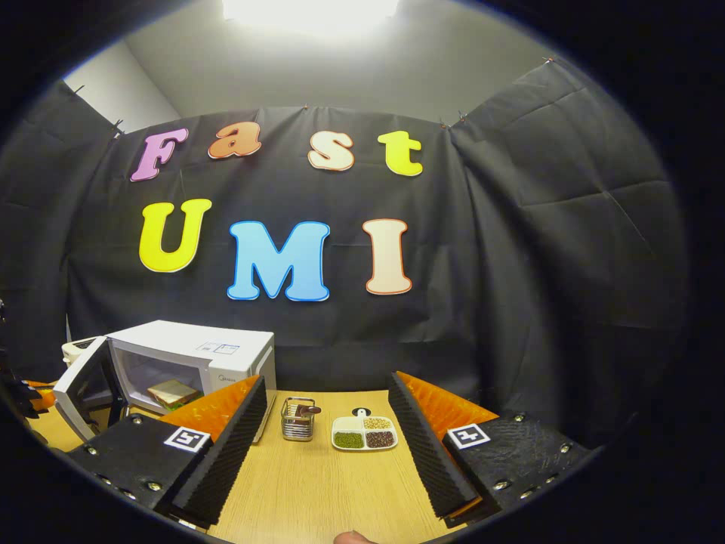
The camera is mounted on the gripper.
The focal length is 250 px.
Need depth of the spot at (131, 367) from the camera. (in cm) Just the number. 35.7
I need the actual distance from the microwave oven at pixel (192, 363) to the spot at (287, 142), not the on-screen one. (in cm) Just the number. 93.3
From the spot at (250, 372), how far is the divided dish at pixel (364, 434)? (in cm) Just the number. 31.3
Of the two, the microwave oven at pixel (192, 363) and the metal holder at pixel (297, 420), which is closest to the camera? microwave oven
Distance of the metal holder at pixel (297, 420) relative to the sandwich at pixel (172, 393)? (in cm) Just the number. 31.7
